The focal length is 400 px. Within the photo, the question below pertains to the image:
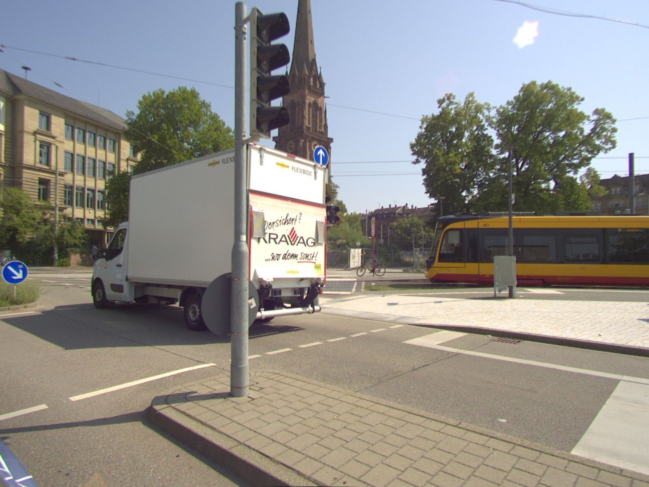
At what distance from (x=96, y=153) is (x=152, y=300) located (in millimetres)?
57813

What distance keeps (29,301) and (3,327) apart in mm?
2823

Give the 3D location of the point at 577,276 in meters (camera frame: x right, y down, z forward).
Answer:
(11.31, 1.45, 18.46)

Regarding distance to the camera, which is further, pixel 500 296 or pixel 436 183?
pixel 436 183

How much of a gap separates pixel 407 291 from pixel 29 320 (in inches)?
469

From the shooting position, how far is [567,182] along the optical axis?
158 feet

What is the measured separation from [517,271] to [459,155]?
37.9 m

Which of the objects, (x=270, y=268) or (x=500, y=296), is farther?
(x=500, y=296)

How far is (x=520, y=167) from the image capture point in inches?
1899

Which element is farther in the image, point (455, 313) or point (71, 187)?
point (71, 187)

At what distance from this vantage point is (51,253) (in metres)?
39.7

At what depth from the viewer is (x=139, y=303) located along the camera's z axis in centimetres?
891

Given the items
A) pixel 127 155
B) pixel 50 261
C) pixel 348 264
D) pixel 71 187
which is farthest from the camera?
pixel 127 155

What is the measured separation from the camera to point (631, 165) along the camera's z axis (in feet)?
77.8

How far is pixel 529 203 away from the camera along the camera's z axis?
1745 inches

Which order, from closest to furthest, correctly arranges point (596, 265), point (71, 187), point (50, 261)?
point (596, 265) < point (50, 261) < point (71, 187)

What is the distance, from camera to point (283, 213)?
21.6 ft

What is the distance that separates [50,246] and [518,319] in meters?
43.1

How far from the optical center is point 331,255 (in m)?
7.42

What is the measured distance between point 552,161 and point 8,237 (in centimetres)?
5788

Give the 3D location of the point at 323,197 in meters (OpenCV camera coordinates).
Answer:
(-0.03, -0.82, 7.31)

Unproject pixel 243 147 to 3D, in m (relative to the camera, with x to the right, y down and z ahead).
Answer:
(-0.75, -0.86, 3.70)

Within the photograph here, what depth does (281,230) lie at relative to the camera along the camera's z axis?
21.3 feet
